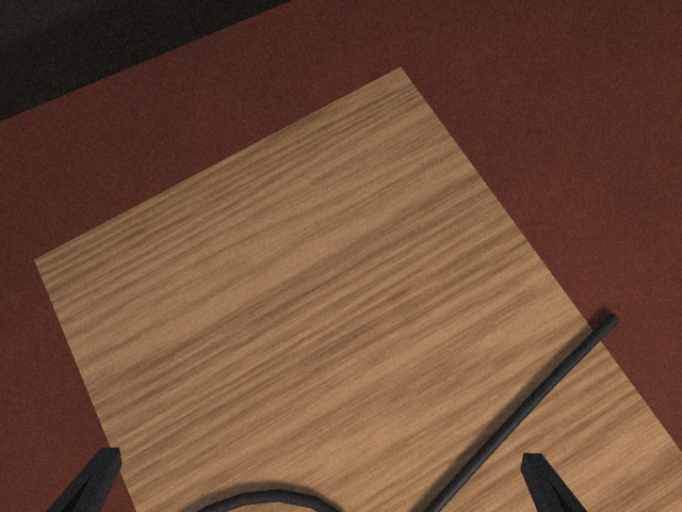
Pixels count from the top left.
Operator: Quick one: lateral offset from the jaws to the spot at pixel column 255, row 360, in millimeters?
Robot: 43 millimeters to the left
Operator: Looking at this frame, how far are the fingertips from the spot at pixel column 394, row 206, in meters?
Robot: 0.247 meters
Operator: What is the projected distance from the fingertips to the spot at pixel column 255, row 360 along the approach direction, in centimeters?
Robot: 18.7 centimeters
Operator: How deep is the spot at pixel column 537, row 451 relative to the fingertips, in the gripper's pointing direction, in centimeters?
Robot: 14.5 centimeters
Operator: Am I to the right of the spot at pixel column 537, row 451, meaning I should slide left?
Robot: no
